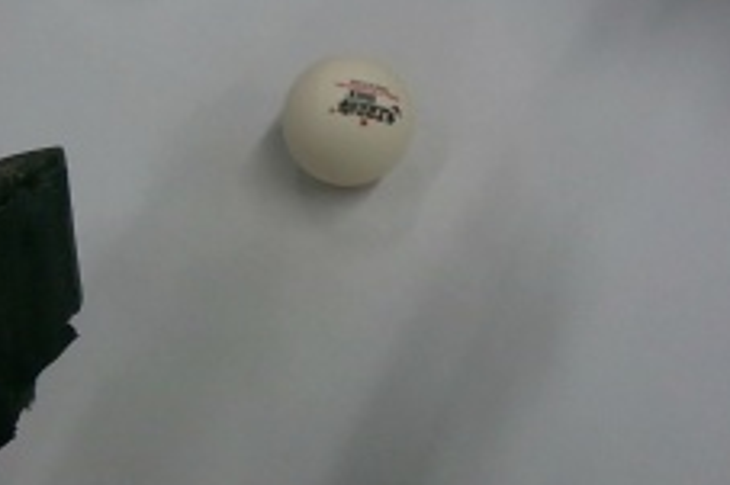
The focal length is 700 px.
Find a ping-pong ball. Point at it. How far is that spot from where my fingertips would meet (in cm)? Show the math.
Where the fingertips would meet: pixel (413, 197), depth ≈ 11.4 cm
Ping-pong ball: pixel (345, 110), depth ≈ 19.8 cm
Ahead = object depth - fingertip depth = 19.8 - 11.4 = 8.4 cm
Right of the fingertips ≈ -1.2 cm
Down from the fingertips ≈ -1.9 cm
Distance = √(ahead² + right² + down²) = √(8.4² + (-1.2)² + (-1.9)²) = 8.7 cm
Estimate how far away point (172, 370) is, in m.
0.202
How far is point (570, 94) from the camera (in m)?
0.245
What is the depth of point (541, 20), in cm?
25.9
